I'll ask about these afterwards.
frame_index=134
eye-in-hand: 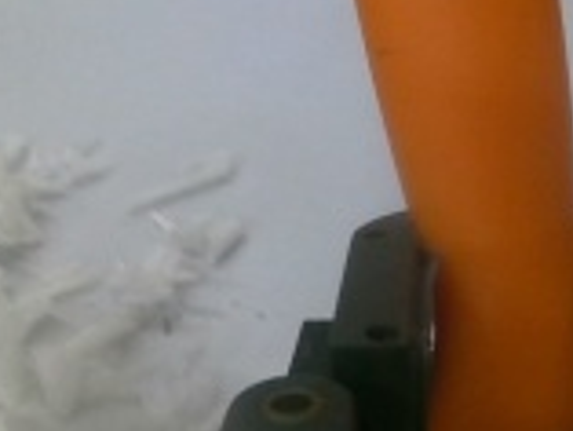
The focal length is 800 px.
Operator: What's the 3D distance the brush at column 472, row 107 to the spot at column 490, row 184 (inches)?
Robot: 0.3 inches
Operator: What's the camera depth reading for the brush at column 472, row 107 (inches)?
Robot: 3.0 inches
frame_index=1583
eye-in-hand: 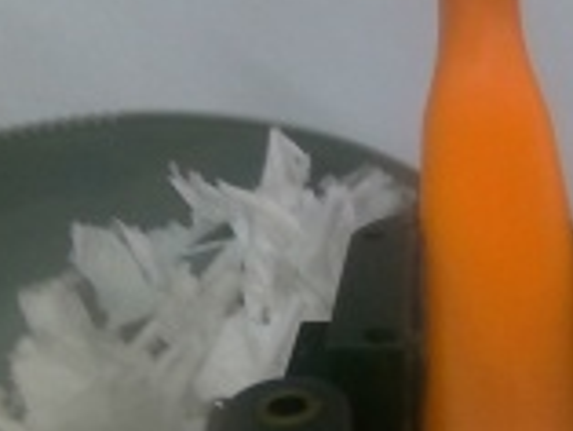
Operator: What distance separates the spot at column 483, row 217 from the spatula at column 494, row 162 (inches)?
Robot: 0.6 inches
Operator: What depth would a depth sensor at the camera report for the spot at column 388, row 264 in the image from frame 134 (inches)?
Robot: 3.4 inches
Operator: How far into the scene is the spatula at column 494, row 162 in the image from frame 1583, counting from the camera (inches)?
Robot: 4.8 inches
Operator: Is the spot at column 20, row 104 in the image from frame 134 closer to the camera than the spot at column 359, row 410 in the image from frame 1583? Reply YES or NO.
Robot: NO
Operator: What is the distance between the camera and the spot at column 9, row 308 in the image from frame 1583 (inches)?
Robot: 7.9 inches
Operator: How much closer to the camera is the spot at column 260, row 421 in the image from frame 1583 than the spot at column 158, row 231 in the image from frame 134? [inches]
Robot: 8.5 inches
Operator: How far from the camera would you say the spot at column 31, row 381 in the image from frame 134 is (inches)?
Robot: 9.9 inches
